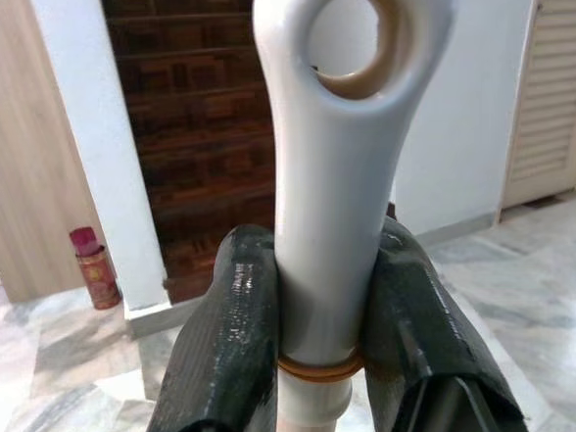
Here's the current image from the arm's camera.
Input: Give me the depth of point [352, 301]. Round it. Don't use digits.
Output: Eight centimetres
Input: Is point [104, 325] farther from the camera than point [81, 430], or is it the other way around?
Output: Point [104, 325]
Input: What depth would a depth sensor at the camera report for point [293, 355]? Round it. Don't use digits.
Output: Nine centimetres
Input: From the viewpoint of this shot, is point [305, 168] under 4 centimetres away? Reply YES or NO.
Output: NO
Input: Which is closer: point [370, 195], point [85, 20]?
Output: Point [370, 195]
